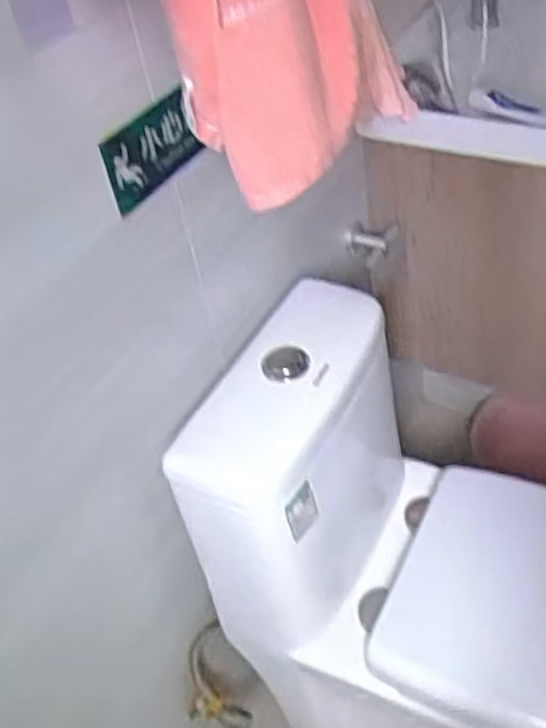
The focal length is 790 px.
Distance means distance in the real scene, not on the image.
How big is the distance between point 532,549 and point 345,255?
51.2 cm

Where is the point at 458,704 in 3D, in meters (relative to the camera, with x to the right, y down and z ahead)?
(0.216, 0.394, 0.924)

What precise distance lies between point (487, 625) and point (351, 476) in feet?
0.96

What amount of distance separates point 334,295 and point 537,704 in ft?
1.76

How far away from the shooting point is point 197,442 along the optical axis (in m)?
0.88

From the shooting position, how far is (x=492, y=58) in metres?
1.33

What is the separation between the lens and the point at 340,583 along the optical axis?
1.11 metres

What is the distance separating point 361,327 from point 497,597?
0.38 m

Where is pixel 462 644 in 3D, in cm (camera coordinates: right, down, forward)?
(23.0, 33.9, 96.0)

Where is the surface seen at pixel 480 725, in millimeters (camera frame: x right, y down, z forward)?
(239, 415, 915)

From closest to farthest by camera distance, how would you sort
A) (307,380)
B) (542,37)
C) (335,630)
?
(307,380) < (335,630) < (542,37)

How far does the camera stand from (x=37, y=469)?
0.87 metres

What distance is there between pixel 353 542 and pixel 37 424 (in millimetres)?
494

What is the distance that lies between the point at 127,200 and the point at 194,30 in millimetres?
181

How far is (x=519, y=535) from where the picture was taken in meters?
1.03

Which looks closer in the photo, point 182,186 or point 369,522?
point 182,186

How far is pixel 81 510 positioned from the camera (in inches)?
36.60

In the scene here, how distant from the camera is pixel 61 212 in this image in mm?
729

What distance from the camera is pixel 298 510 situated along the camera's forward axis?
0.88 meters

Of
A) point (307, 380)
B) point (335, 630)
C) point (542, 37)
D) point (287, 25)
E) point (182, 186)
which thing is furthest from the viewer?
point (542, 37)

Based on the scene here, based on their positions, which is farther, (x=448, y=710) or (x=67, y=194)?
(x=448, y=710)

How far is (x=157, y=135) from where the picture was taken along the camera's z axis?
76.6 cm

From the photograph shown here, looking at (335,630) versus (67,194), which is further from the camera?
(335,630)
